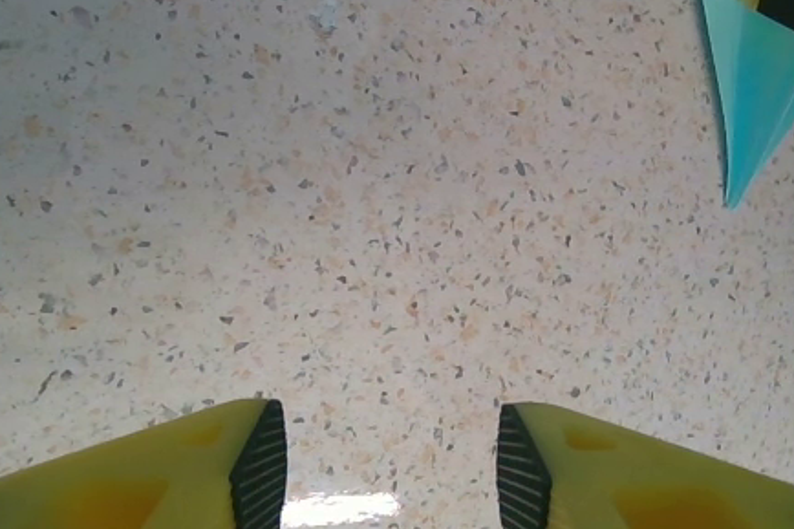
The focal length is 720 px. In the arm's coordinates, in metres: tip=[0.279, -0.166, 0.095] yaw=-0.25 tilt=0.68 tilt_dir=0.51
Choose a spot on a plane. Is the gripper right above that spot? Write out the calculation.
Plane: at (749, 85)
Spot straight below the gripper: (210, 310)
Error right in the image: about 0.187 m
Error up in the image: about 0.062 m
Image right, in the arm's axes = (cos(yaw), sin(yaw)) = (cos(-0.25), sin(-0.25)) = (0.969, -0.247)
Image up, in the arm's axes = (-sin(yaw), cos(yaw)) = (0.247, 0.969)
Move = error right * image right + error up * image up = 0.187 * (0.969, -0.247) + 0.062 * (0.247, 0.969) = (0.197, 0.014) m
New position = tip + move = (0.279, -0.166) + (0.197, 0.014) = (0.476, -0.152) m
Distance to move = sqrt(0.197^2 + 0.014^2) = 0.197 m
Lined up (within 0.02 m)? 0.197 >= 0.02, so no
